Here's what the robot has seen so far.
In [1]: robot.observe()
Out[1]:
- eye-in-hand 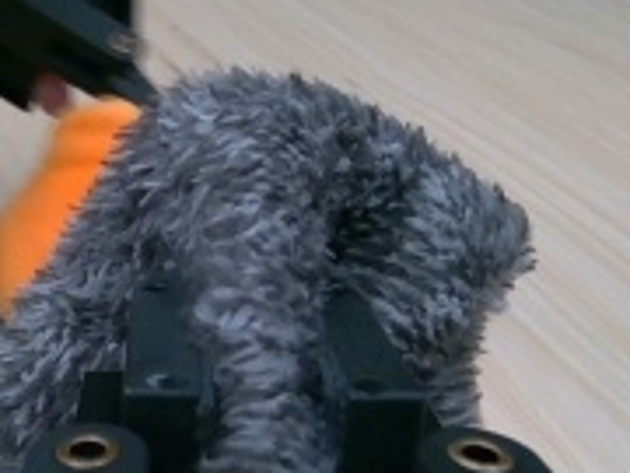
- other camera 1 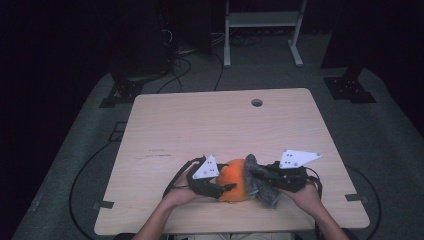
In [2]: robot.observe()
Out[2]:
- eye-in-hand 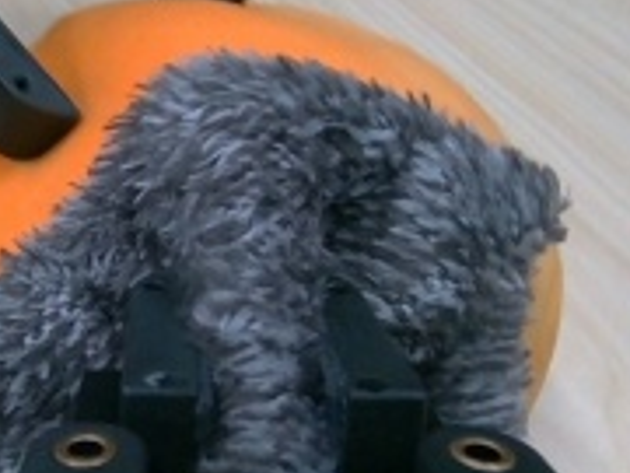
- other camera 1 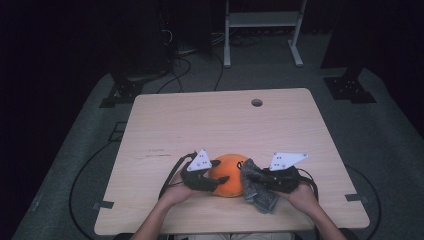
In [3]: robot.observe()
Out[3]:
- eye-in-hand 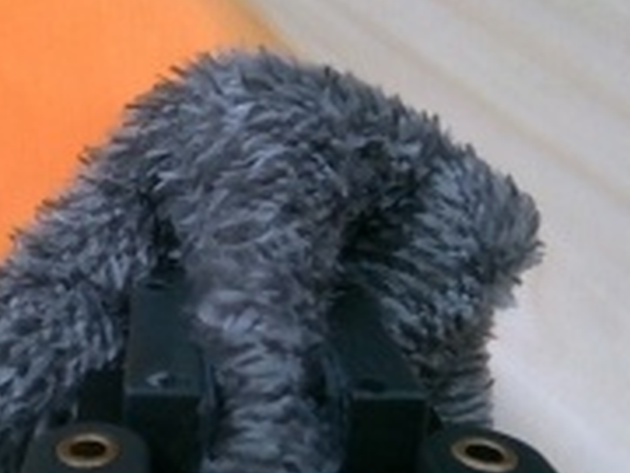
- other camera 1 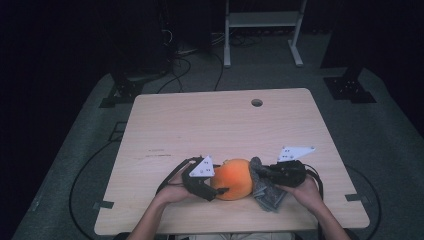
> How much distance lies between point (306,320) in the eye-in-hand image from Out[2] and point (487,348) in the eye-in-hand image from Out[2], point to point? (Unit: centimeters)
3.0 centimeters
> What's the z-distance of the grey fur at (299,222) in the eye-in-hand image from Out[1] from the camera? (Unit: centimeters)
9.1 centimeters
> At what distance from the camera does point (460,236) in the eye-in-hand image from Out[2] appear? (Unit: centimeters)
9.6 centimeters
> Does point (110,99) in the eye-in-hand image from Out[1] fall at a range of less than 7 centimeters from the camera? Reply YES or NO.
NO
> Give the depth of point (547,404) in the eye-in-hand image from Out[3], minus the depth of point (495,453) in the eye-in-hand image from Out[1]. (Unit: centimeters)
11.4 centimeters
